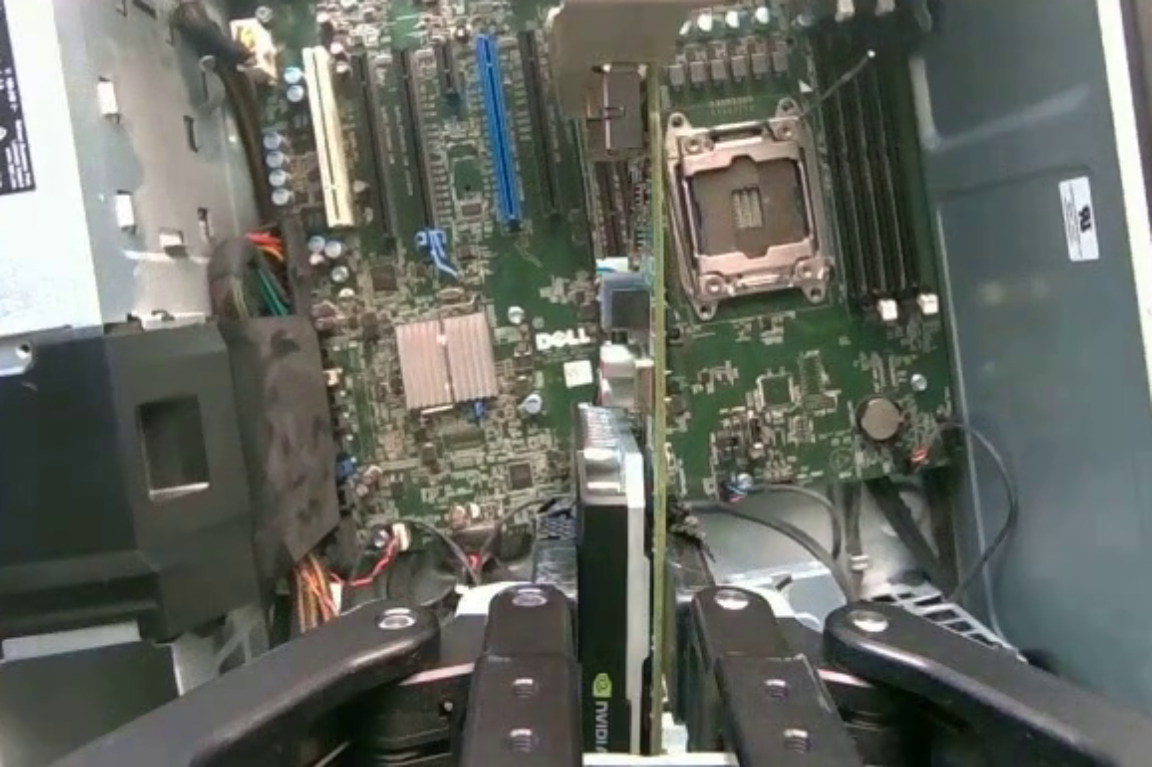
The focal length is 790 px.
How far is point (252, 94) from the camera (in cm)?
37.9
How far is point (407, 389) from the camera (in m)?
0.378
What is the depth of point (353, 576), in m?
0.370
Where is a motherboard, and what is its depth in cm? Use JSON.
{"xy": [471, 259], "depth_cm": 38.7}
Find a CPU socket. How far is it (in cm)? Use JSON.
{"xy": [746, 206], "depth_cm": 38.8}
